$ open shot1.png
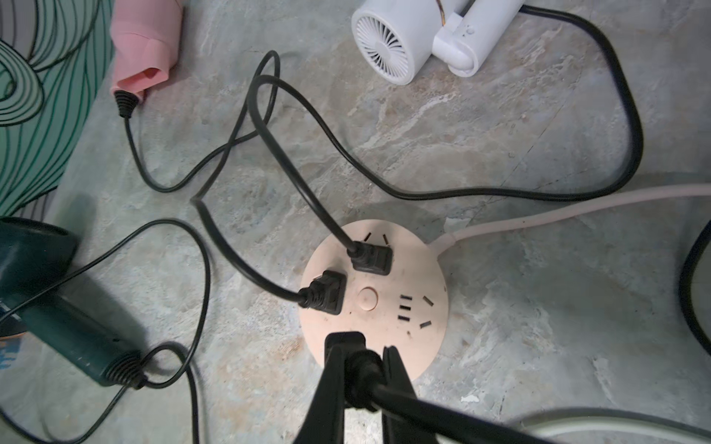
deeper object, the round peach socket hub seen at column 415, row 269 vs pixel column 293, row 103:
pixel column 293, row 103
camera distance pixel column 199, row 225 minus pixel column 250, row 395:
5.7 cm
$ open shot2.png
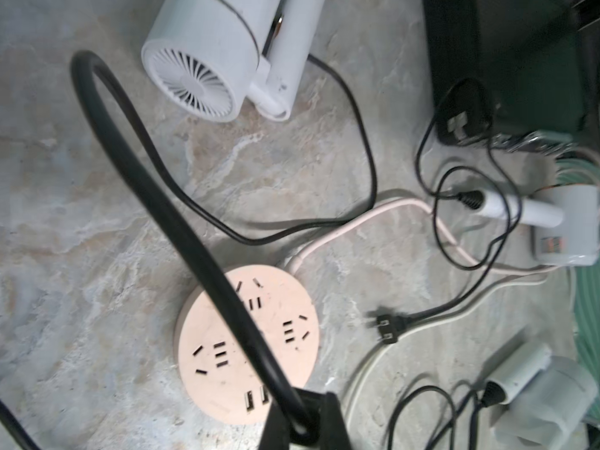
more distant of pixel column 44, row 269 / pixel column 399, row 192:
pixel column 399, row 192
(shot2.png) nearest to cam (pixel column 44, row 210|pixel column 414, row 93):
pixel column 44, row 210
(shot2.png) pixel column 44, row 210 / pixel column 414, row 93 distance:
38.1 cm
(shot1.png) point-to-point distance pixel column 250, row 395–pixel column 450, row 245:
20.6 cm
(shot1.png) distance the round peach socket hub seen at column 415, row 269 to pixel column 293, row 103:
21.4 cm
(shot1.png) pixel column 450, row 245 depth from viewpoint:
18.3 cm
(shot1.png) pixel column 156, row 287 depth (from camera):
27.2 cm
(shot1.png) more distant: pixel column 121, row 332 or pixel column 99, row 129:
pixel column 99, row 129
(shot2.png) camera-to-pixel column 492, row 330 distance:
40.0 cm
